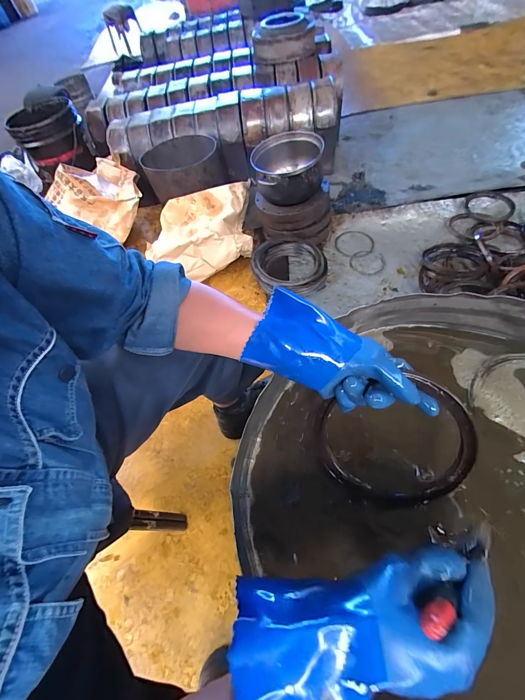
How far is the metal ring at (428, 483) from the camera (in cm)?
37.9
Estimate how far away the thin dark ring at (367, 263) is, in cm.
97.4
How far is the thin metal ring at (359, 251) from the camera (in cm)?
101.0
